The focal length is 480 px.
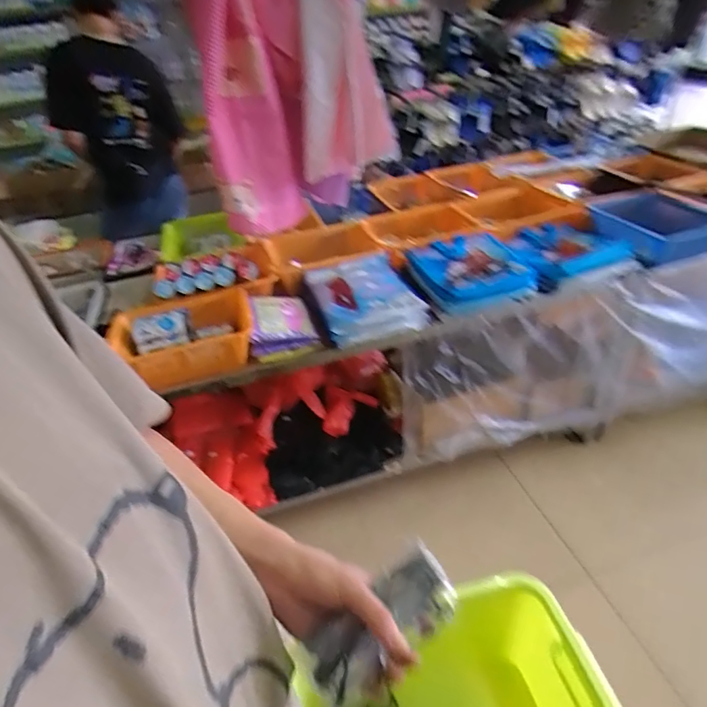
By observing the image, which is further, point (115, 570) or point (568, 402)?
point (568, 402)

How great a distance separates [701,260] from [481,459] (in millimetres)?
1059

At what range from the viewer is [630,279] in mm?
1568

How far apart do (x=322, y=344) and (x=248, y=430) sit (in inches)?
23.47

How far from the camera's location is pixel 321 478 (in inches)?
65.58

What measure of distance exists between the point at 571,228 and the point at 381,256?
2.523ft

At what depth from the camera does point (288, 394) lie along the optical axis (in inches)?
69.18

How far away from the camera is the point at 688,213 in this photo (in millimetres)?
1797

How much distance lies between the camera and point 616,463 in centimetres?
190.0

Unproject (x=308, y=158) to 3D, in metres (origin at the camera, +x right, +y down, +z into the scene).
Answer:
(-0.134, -0.580, 1.424)

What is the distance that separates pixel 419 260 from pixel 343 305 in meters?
0.365

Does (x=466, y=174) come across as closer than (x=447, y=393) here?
No

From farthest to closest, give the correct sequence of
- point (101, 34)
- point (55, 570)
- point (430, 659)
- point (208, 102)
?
point (101, 34) → point (208, 102) → point (430, 659) → point (55, 570)

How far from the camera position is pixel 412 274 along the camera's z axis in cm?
162.0

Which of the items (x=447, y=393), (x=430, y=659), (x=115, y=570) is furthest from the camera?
(x=447, y=393)

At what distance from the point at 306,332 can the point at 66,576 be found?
113.0 cm

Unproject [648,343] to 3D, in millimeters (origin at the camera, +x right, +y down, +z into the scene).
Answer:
(1127, -37, 1829)

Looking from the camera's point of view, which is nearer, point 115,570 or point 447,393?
point 115,570

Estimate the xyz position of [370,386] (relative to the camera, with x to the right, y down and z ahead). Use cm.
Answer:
(6.3, 12.7, 181.8)

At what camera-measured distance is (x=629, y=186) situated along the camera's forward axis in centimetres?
189.5

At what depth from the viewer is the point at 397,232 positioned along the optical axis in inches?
73.55

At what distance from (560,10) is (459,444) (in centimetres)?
149.6

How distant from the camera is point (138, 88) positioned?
2.247 metres
